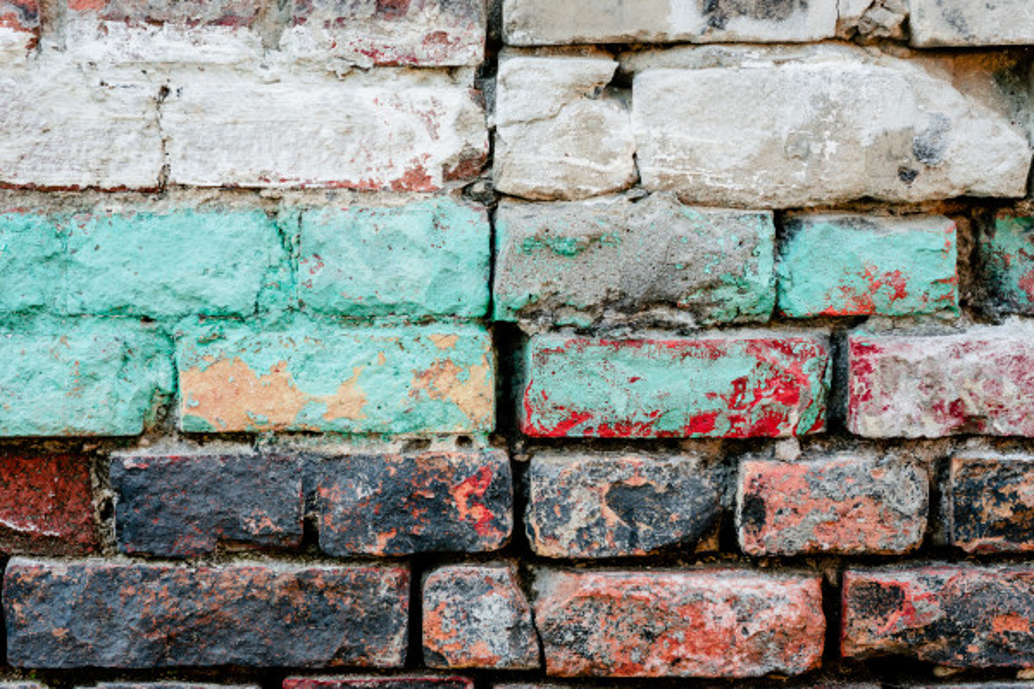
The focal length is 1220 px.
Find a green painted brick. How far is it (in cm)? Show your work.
Position in the image: (335, 378)
Edges: (180, 378), (493, 381)
Span in the image = sqrt((493 - 180)**2 + (381 - 378)**2) = 313 px
Real span ~ 21.7 cm
Depth = focal length * real span / span in the image = 1220 * 21.7 / 313 = 84.6 cm
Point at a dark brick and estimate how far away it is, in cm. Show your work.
Position in the image: (414, 503)
Edges: (319, 507), (512, 498)
Span in the image = sqrt((512 - 319)**2 + (507 - 498)**2) = 193 px
Real span ~ 13.5 cm
Depth = focal length * real span / span in the image = 1220 * 13.5 / 193 = 85.3 cm
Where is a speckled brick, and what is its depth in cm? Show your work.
Position in the image: (676, 386)
Edges: (524, 390), (828, 383)
Span in the image = sqrt((828 - 524)**2 + (390 - 383)**2) = 304 px
Real span ~ 21.1 cm
Depth = focal length * real span / span in the image = 1220 * 21.1 / 304 = 84.7 cm
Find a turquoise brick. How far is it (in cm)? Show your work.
Position in the image: (395, 260)
Edges: (298, 264), (488, 259)
Span in the image = sqrt((488 - 298)**2 + (264 - 259)**2) = 190 px
Real span ~ 13.1 cm
Depth = focal length * real span / span in the image = 1220 * 13.1 / 190 = 84.1 cm
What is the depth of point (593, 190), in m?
0.852
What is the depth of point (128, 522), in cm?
85.5
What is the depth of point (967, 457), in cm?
86.1
